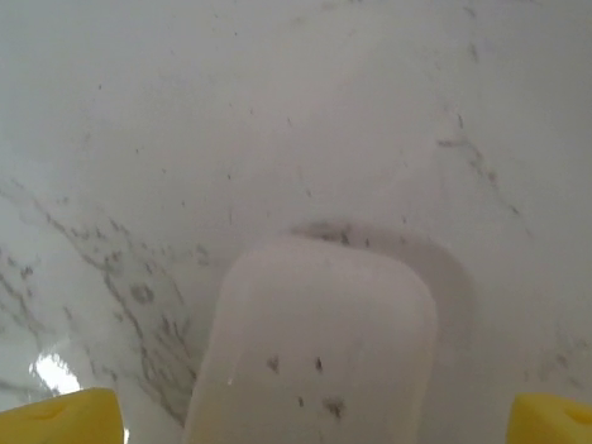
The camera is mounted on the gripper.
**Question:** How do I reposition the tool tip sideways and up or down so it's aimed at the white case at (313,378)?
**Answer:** Left: 1mm, up: 4mm.

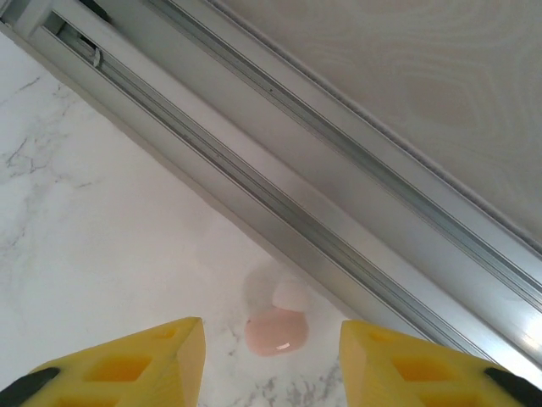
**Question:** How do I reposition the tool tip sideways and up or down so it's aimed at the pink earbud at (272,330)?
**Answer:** Left: 1mm, down: 16mm.

